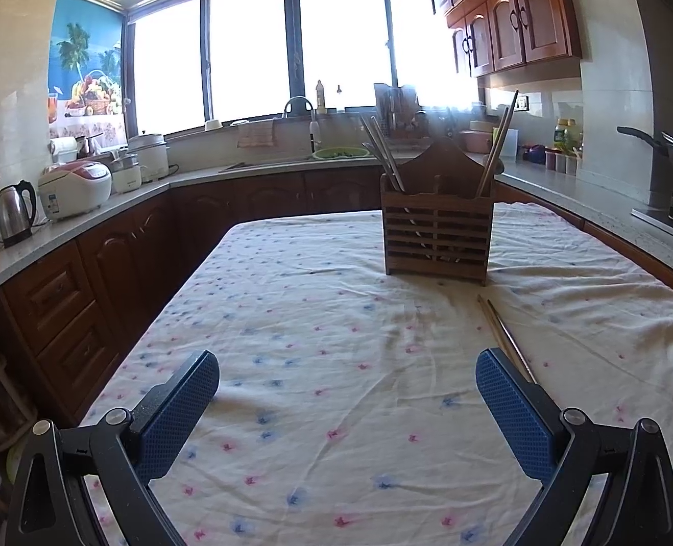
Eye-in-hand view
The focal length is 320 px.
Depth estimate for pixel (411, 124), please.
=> About 1.618 m
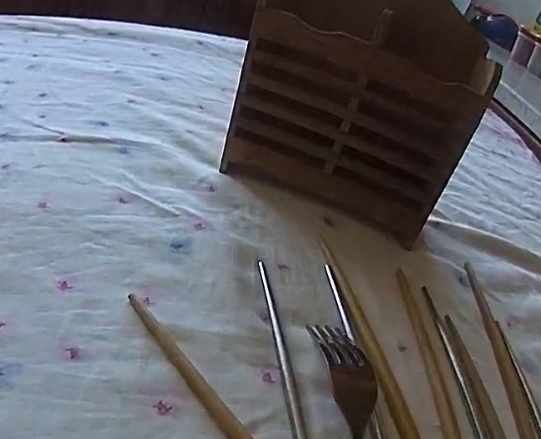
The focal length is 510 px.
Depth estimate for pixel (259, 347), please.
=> About 0.227 m
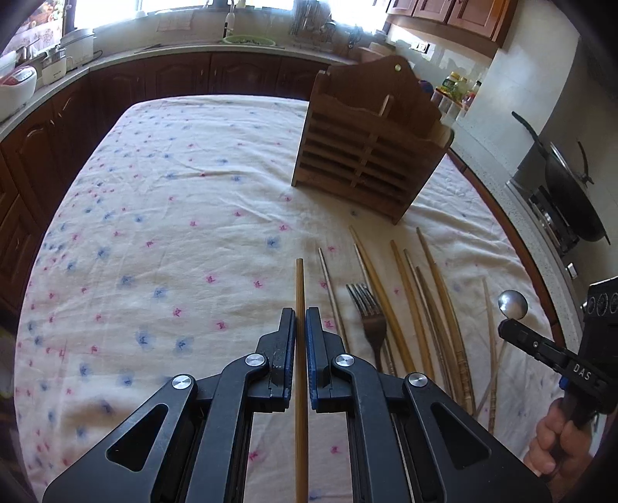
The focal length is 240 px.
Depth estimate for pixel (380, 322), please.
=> About 0.181 m
